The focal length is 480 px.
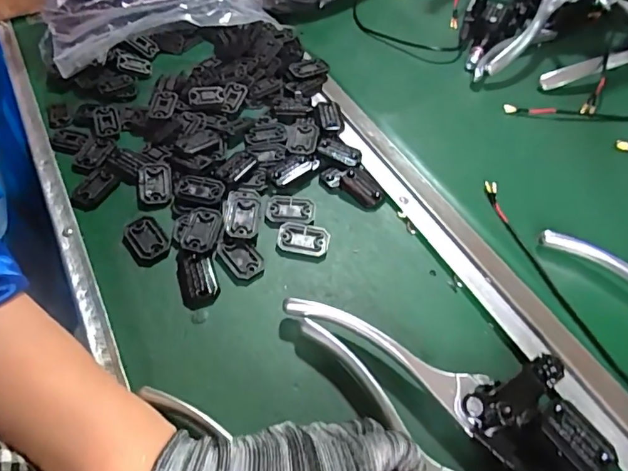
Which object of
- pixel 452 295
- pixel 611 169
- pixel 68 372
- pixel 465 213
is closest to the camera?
pixel 68 372

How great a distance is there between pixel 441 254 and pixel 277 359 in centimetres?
15.7

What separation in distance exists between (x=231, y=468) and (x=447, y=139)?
1.192 feet

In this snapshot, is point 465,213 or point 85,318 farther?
point 465,213

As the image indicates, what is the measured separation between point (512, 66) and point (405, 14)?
0.159 m

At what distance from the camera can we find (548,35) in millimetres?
568

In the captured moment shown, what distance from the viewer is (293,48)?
0.517 metres

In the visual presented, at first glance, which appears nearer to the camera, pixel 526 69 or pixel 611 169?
pixel 611 169

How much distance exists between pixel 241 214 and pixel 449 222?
175 mm

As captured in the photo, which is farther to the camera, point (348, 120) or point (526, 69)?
point (526, 69)

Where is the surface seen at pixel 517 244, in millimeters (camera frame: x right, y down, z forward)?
(168, 7, 410)

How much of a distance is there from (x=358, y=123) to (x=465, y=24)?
220mm

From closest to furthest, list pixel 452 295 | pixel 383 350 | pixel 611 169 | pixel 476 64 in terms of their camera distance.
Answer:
pixel 383 350, pixel 452 295, pixel 611 169, pixel 476 64

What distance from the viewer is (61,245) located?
37.9 centimetres

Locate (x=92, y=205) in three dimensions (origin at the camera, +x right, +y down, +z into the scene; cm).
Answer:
(-19.0, -2.6, 40.4)

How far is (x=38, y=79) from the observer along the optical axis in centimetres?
49.6

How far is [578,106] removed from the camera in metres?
0.507

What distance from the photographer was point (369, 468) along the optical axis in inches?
9.59

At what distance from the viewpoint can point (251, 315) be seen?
360mm

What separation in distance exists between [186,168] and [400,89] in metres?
0.248

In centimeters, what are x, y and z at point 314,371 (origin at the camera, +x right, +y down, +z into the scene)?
(0.0, 9.3, 33.8)

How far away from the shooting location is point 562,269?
39.8cm

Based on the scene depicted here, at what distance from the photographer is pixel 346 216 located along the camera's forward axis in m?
0.415
